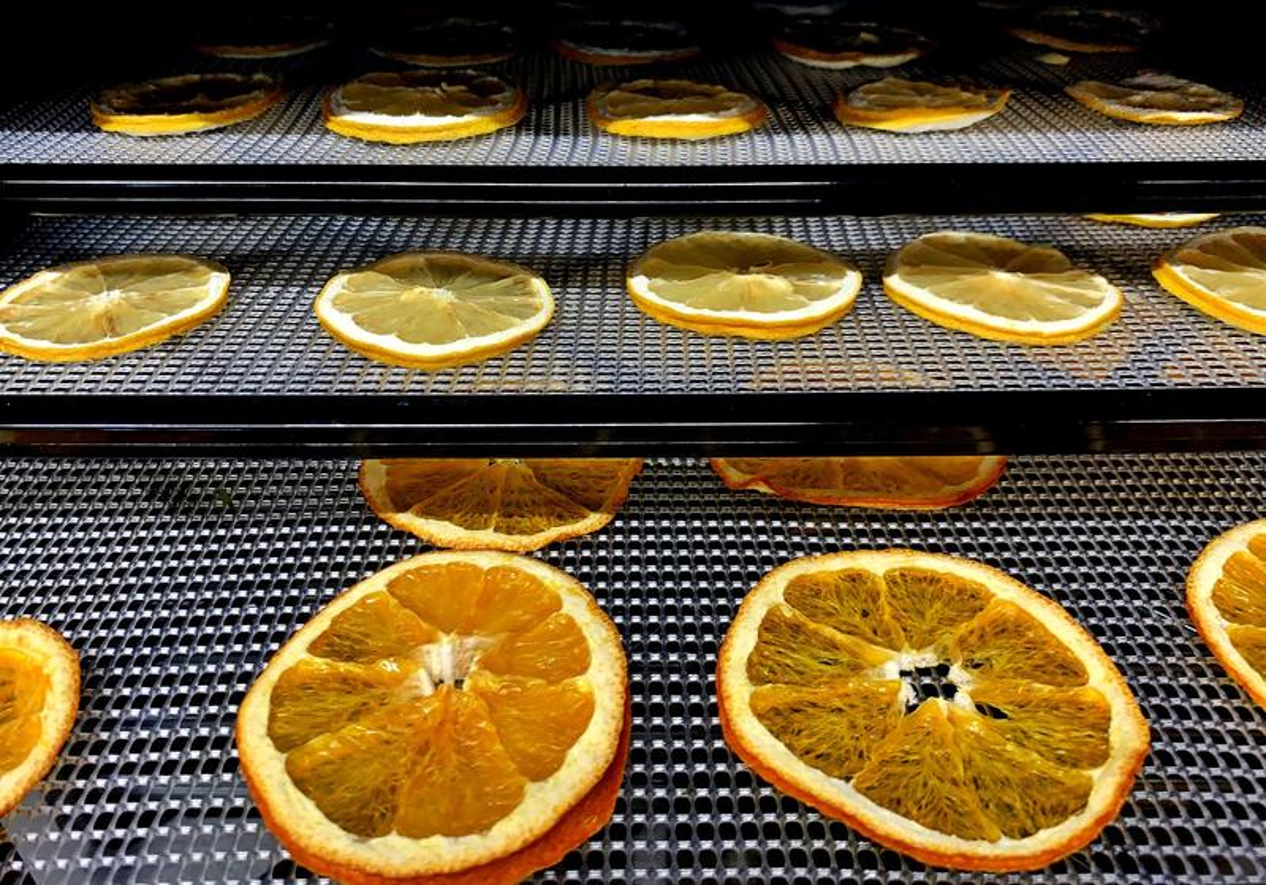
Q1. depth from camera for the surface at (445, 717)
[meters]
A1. I'd say 0.204 meters.

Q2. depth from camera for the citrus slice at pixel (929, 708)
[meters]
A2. I'd say 0.206 meters.

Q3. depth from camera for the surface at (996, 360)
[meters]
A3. I'd say 0.225 meters.

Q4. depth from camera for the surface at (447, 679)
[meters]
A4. I'd say 0.214 meters.

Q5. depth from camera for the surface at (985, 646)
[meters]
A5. I'd say 0.219 meters.

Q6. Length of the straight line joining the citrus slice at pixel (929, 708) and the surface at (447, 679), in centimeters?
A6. 7.7 centimeters

